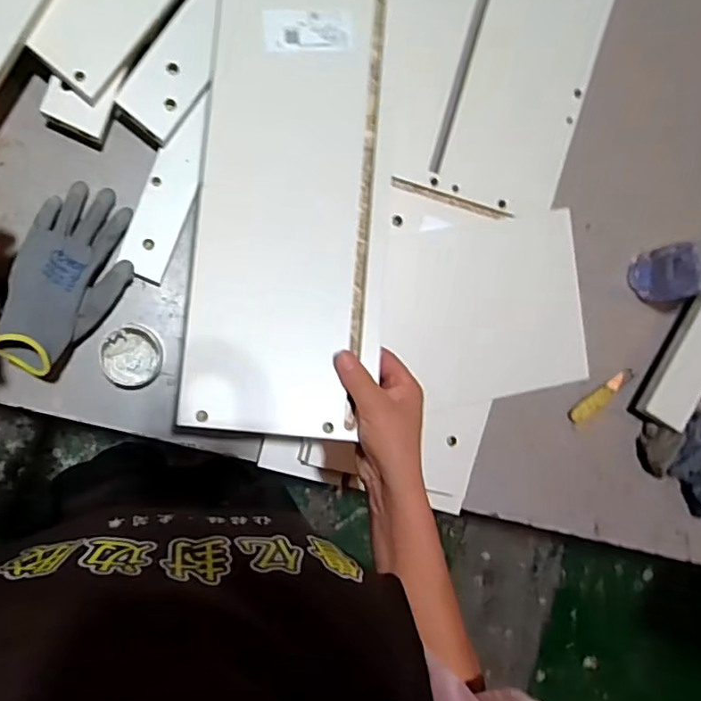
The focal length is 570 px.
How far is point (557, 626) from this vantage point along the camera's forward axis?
1532 mm

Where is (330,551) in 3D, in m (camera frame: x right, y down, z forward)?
(-0.013, 0.125, 0.340)

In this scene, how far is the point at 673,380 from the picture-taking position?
0.76 metres

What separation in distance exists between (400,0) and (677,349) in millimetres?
520

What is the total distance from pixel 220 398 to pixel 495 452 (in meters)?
0.37

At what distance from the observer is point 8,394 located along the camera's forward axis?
55.9 cm

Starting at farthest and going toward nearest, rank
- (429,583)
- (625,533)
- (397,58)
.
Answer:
(625,533) > (397,58) > (429,583)

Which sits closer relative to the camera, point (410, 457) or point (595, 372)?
point (410, 457)

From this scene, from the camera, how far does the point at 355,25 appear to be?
55.1 cm

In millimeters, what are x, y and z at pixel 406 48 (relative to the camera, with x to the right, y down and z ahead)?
(55, -324, 680)

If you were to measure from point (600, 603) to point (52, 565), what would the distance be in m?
1.62

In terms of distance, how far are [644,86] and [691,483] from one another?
521mm

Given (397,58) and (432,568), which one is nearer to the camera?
(432,568)

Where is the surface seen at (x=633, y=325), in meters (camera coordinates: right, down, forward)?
(0.357, -0.024, 0.793)

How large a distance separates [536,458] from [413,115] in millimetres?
424

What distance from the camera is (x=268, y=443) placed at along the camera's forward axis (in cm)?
62.9

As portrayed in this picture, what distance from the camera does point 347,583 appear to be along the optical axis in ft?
1.04

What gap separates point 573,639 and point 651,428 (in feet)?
3.45

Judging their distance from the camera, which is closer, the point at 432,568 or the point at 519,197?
the point at 432,568

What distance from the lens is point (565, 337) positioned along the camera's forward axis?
0.67m

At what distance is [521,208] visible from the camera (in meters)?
0.69

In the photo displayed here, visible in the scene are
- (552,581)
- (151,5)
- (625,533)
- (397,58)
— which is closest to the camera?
(151,5)

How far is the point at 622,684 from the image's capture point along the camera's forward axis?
157.1 centimetres
